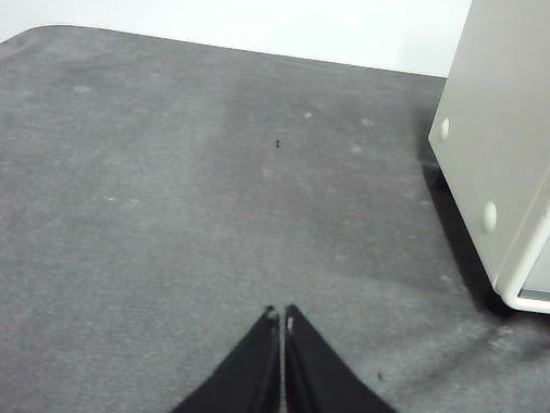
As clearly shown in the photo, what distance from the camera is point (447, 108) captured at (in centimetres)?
39.8

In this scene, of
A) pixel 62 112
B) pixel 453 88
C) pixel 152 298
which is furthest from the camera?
pixel 62 112

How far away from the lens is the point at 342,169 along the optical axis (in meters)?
0.442

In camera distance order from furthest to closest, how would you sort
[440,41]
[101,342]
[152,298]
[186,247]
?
[440,41] → [186,247] → [152,298] → [101,342]

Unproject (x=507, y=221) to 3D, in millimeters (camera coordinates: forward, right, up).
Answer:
(272, 128, -8)

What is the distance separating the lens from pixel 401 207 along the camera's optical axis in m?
0.398

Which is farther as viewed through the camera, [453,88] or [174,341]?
[453,88]

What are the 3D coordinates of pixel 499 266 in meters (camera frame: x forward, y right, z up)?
(0.275, 0.125, -0.034)

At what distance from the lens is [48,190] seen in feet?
1.197

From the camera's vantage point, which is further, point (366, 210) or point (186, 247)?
point (366, 210)

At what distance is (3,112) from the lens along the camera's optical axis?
464 mm

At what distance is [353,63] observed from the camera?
70.7 cm

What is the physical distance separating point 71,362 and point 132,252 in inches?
3.40

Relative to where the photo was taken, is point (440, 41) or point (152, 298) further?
point (440, 41)

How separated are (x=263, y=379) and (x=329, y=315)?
0.209 m

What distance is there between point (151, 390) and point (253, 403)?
177mm

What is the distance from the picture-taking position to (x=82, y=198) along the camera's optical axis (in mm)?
361

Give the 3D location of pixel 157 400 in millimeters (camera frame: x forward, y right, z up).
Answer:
(232, -55, -90)

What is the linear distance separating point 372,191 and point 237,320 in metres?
0.186

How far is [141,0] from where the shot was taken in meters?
0.679

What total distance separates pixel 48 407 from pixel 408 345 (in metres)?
0.183

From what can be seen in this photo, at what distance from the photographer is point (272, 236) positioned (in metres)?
0.348

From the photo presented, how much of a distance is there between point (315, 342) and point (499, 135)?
241 mm
